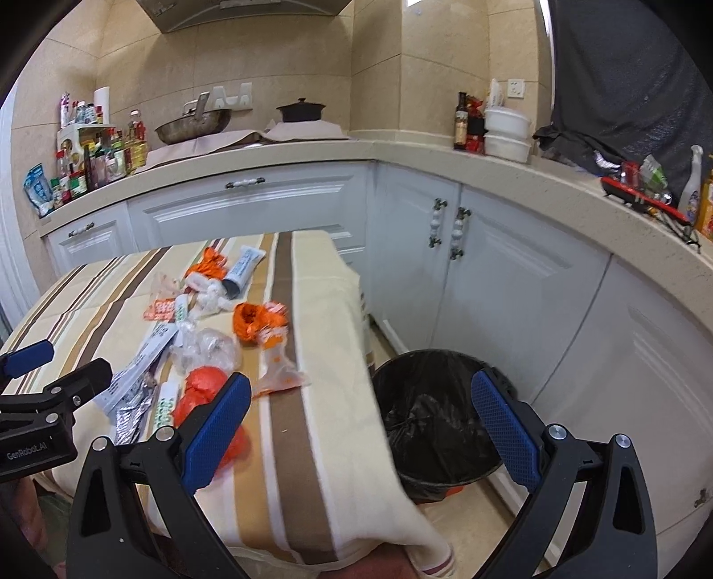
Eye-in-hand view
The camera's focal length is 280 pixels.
distance from the black-lined bin at 428,414 to the point at 553,287 (m):
0.32
lens-to-point at 208,252 distance (m):
0.36
the point at 330,104 or the point at 187,248 nearer camera:
point at 187,248
greater camera distance (the point at 225,138, the black-lined bin at 428,414):
point at 225,138
more distant: the point at 323,377 or the point at 248,262:
point at 248,262
true distance the point at 208,252 to the point at 248,262 (m):
0.07
range to the point at 553,287 (m):
0.36
